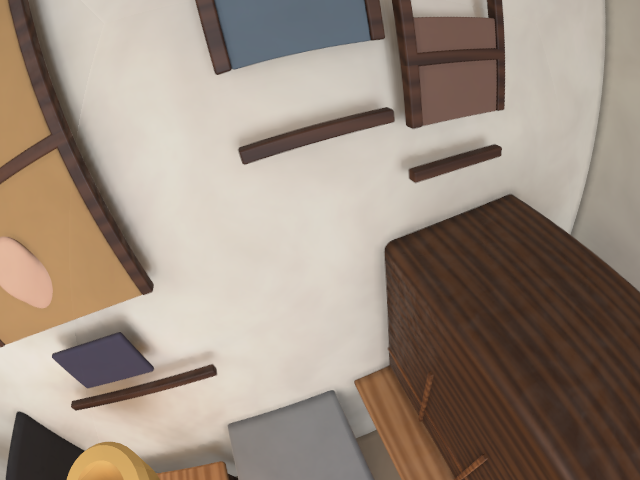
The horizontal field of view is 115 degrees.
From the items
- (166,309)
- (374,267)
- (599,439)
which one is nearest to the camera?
(599,439)

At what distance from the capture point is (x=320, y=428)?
1.155 metres

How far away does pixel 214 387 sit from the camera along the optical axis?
1.040m

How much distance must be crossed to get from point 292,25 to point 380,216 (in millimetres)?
537

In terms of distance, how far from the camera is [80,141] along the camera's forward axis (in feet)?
1.633

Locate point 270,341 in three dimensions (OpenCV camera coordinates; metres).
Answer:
(-0.159, 0.327, 0.986)

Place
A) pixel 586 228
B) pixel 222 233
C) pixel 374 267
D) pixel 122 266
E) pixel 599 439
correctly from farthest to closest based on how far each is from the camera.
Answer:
1. pixel 586 228
2. pixel 374 267
3. pixel 222 233
4. pixel 122 266
5. pixel 599 439

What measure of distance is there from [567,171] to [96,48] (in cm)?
159.7

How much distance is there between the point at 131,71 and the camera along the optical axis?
1.541 feet

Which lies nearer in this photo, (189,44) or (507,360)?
(189,44)

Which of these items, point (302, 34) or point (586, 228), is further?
point (586, 228)

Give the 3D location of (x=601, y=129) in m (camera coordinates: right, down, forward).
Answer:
(1.238, -0.486, 0.960)

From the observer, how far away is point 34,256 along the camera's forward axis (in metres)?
0.497

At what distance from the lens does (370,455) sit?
1690mm

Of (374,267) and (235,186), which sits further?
(374,267)

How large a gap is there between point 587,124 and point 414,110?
1005 millimetres

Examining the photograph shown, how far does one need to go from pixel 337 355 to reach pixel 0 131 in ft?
3.974

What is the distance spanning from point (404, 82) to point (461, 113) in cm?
17.2

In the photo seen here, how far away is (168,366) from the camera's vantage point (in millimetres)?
910

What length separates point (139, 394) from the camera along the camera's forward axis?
0.823m

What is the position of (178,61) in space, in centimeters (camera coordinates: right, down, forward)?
(-26.5, -33.4, 49.3)

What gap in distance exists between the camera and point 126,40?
0.433m

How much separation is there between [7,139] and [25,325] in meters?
0.498
